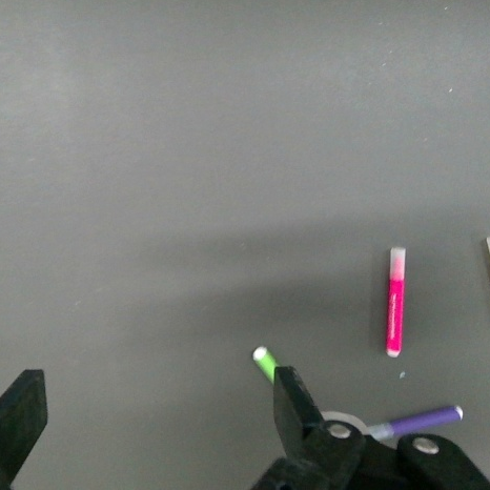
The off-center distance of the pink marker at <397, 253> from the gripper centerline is 253 millimeters right.
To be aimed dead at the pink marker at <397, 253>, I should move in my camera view up.
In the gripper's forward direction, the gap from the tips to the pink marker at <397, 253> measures 307 millimeters.
